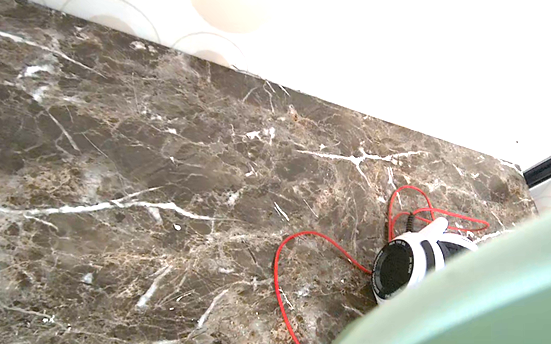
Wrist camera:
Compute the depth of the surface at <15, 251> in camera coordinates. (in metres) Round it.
0.30
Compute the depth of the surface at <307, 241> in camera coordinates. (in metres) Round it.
0.41
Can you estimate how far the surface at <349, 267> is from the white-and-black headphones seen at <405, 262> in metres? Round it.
0.08
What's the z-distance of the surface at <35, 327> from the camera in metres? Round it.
0.28
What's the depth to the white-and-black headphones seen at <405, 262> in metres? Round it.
0.36
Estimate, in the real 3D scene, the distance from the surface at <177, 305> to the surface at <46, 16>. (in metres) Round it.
0.31
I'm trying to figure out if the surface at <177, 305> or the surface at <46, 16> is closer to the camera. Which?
surface at <177, 305>
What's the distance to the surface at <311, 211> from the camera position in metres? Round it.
0.43
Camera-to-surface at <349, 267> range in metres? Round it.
0.42
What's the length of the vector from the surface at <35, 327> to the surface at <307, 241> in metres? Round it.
0.25
